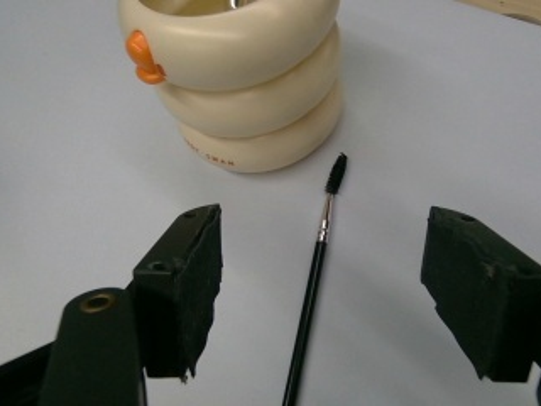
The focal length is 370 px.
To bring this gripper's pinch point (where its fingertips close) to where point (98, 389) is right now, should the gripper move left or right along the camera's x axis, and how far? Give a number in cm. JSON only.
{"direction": "left", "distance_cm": 3.7}

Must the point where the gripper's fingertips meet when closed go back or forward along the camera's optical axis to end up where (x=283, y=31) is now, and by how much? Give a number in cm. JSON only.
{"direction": "forward", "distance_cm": 3.4}

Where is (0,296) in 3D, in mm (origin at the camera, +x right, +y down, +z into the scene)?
(-155, 54, 217)

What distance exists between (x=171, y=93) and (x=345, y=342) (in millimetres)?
141

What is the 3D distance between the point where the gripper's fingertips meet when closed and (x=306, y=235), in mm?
85

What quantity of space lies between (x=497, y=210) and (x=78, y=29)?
36.2cm

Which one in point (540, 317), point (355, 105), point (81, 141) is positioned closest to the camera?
point (540, 317)

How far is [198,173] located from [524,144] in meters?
0.188

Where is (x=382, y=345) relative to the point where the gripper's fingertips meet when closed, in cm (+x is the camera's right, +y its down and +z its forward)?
(3.7, 5.8, 5.0)

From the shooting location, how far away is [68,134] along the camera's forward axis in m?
0.271

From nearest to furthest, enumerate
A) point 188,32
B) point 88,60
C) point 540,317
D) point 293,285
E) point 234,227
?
1. point 540,317
2. point 188,32
3. point 293,285
4. point 234,227
5. point 88,60

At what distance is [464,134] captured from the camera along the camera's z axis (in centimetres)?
20.6

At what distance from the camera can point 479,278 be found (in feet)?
0.240

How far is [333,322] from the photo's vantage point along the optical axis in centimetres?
17.2

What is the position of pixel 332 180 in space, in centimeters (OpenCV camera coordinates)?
(3.5, -1.3, 20.5)

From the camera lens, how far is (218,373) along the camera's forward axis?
0.564ft

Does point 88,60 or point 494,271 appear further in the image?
point 88,60

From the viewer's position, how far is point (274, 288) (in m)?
0.185

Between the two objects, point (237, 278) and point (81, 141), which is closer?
point (237, 278)

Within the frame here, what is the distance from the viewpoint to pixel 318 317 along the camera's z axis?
174 mm

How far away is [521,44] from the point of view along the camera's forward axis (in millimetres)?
229

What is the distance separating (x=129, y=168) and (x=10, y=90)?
0.157 meters

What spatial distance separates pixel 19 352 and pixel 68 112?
0.561ft

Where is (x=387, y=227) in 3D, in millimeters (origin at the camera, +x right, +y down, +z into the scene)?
(61, 13, 188)

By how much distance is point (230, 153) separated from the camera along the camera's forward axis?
19.8 centimetres

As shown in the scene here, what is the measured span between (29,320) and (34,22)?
0.959ft
